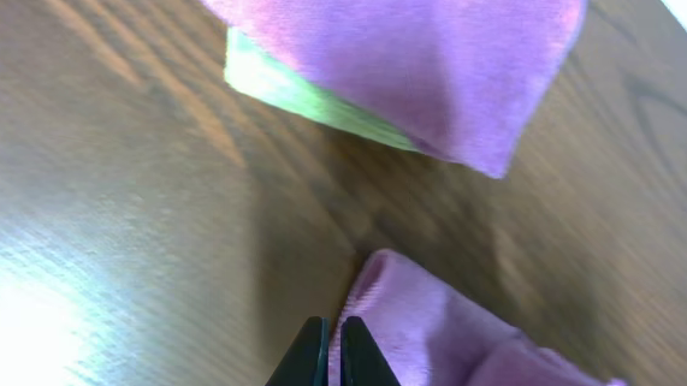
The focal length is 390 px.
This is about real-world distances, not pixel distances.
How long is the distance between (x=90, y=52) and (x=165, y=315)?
129mm

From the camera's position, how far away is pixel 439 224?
24.0 centimetres

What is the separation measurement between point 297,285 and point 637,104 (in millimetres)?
314

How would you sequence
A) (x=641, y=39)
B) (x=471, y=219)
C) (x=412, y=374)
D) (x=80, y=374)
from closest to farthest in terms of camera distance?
(x=80, y=374)
(x=412, y=374)
(x=471, y=219)
(x=641, y=39)

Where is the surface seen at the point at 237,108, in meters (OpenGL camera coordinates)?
(-0.055, 0.044, -0.203)

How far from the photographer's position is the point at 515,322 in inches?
9.94

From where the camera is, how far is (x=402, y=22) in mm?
178

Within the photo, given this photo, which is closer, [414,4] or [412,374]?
[414,4]

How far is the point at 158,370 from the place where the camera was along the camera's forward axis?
0.576 feet

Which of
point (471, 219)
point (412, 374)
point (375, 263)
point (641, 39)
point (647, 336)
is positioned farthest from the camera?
point (641, 39)

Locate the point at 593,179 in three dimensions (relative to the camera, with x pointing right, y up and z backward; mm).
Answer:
(186, 10, -294)

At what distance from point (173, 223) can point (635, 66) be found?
1.225 ft

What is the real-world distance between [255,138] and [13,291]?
0.12m

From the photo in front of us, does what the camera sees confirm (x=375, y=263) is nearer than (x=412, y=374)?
No

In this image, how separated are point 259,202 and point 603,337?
0.853 feet

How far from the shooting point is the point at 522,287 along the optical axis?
0.846 feet

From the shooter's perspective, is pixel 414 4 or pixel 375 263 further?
pixel 375 263

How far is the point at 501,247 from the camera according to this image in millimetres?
255

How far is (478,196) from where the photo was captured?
0.25 meters

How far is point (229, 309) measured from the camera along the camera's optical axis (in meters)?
0.19

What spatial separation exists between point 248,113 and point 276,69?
0.101 feet

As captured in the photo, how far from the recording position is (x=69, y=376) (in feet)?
0.53

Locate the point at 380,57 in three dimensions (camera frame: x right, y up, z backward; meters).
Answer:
(0.017, 0.061, -0.177)
